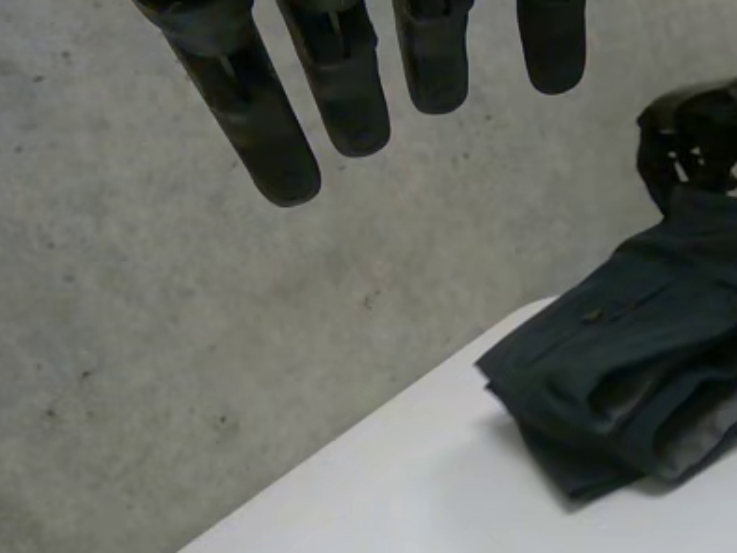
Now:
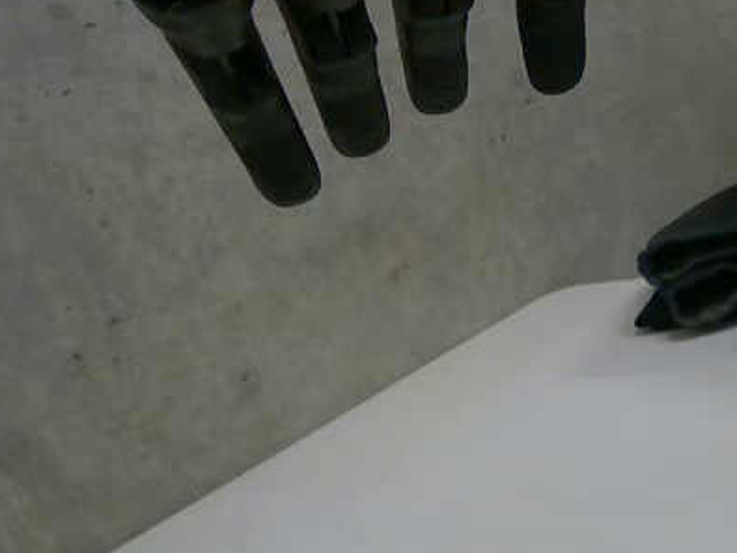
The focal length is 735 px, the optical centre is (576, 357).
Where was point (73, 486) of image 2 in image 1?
[57, 543]
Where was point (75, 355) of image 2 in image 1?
[48, 412]
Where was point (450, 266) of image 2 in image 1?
[422, 288]
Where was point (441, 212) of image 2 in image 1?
[408, 235]
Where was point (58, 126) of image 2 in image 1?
[13, 183]
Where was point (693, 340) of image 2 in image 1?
hidden
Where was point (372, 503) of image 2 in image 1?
[358, 539]
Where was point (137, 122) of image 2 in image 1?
[93, 172]
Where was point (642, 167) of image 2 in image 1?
[607, 172]
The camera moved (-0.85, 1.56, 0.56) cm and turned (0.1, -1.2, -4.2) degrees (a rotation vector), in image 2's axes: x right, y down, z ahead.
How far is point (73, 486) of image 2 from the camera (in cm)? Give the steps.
In image 1: (57, 543)
Lens distortion: too large to triangulate
Estimated depth ≈ 56.9 cm
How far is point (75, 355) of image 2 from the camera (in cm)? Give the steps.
In image 1: (48, 412)
Lens distortion: too large to triangulate
Estimated depth ≈ 57.2 cm
